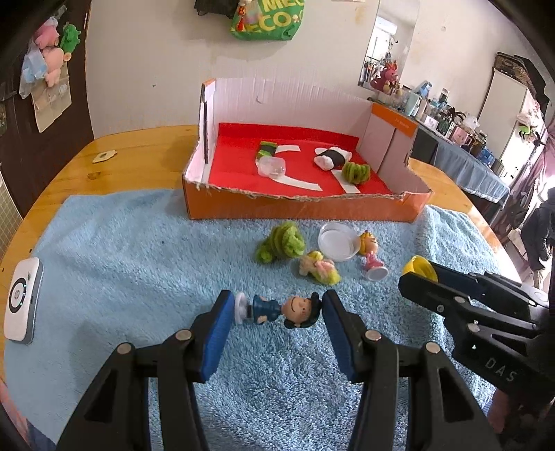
Q: How do pixel x=311, y=366 and the towel @ x=138, y=243 compare, which is closer to the camera? Answer in a sentence.
A: When pixel x=311, y=366 and the towel @ x=138, y=243 are compared by distance to the camera, the closer is pixel x=311, y=366.
Q: Which is the closer of the two, pixel x=372, y=203 or pixel x=169, y=105? Answer in a sentence.
A: Measured from the camera, the closer of pixel x=372, y=203 and pixel x=169, y=105 is pixel x=372, y=203.
Q: Let me check the distance from pixel x=265, y=87 to the towel @ x=138, y=243. Use cm. Answer in a sentence.
A: The straight-line distance between pixel x=265, y=87 and the towel @ x=138, y=243 is 28.6 centimeters.
Q: What distance separates pixel x=110, y=229 from the camera? Use cm. Answer in a sentence.
A: Pixel x=110, y=229 sits 16.9 centimeters from the camera.
Q: What is the distance between the camera and pixel x=397, y=280? Use cm. Answer in a sentence.
A: Pixel x=397, y=280 is at a depth of 17.9 centimeters.
Q: For the log: distance between pixel x=203, y=289 and pixel x=372, y=203? Use cm. Answer in a sentence.
A: The segment joining pixel x=203, y=289 and pixel x=372, y=203 has a length of 17.4 centimeters.
